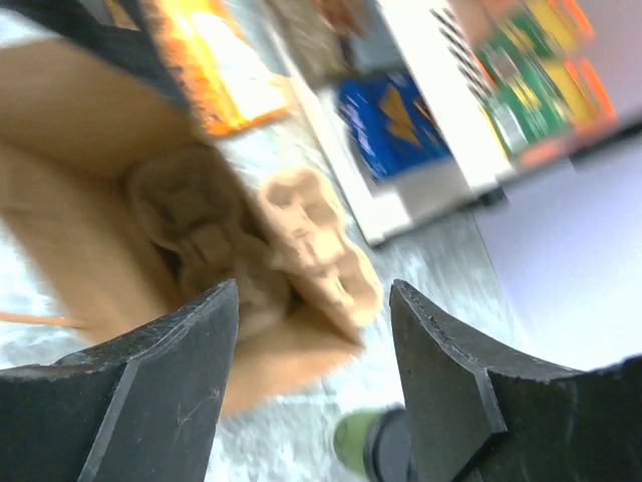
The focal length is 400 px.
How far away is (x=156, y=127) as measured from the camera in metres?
0.339

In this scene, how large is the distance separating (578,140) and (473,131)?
4.18 inches

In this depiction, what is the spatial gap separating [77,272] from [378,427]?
0.308 m

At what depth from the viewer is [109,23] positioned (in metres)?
0.154

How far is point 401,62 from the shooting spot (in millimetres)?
683

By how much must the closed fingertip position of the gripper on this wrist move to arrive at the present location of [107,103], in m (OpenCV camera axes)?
(-0.144, -0.110, 0.115)

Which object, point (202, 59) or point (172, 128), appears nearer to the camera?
point (172, 128)

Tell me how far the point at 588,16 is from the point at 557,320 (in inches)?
17.38

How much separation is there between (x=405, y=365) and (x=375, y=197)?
49.0cm

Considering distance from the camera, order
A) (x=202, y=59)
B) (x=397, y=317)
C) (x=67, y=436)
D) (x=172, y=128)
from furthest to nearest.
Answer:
1. (x=202, y=59)
2. (x=172, y=128)
3. (x=397, y=317)
4. (x=67, y=436)

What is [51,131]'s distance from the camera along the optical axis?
261 mm

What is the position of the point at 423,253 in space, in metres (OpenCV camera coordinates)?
(0.155, 0.024, 0.644)

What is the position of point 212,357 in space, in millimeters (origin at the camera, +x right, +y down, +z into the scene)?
(-33, 34, 113)

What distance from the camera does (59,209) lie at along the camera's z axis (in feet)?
0.866

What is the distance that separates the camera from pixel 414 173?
643mm

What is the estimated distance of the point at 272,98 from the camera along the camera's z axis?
0.561 meters

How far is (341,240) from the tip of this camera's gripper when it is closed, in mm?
362

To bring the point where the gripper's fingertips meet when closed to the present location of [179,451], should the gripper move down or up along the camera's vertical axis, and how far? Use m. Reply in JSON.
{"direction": "down", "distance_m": 0.030}

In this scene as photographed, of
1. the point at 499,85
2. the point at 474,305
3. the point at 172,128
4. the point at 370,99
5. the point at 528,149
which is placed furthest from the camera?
the point at 474,305

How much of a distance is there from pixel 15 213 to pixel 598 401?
10.81 inches

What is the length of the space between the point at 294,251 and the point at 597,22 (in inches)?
16.65

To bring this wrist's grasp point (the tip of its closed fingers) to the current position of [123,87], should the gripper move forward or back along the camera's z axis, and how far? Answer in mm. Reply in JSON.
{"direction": "forward", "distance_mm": 107}

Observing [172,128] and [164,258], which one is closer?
[172,128]

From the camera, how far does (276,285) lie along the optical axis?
445 mm

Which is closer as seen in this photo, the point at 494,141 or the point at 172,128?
the point at 172,128

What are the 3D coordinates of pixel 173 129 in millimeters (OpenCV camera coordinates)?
(-143, -101, 361)

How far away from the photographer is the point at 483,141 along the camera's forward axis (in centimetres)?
41.9
